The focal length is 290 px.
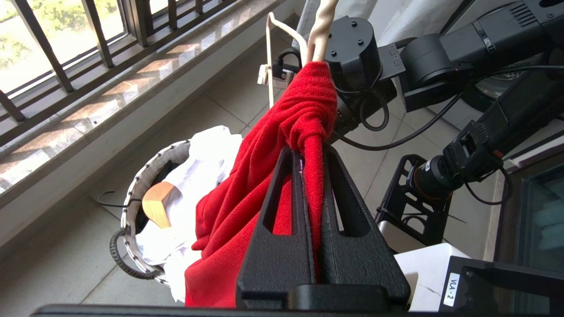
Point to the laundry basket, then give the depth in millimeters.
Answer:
(131,193), 717 millimeters

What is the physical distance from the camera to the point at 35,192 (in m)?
0.774

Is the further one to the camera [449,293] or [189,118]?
[189,118]

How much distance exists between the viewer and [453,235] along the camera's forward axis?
1328mm

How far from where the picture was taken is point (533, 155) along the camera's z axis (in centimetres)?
154.4

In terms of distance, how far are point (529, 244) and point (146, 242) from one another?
1.581m

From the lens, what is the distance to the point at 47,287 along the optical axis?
78.6 cm

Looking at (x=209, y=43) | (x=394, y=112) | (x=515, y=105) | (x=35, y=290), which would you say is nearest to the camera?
(x=515, y=105)

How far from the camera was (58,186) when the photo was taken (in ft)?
2.735

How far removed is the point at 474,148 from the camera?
20.76 inches

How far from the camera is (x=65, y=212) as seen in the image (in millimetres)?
902

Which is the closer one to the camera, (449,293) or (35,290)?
(449,293)

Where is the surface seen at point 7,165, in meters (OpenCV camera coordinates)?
(-0.695, 0.006, 0.717)

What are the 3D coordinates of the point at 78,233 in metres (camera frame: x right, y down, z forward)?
(-0.633, 0.218, 0.880)

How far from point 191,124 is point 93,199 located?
45.3 cm

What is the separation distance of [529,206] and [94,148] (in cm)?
189.1

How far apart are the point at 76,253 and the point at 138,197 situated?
1.073ft

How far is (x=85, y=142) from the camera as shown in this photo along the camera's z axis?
0.833 meters
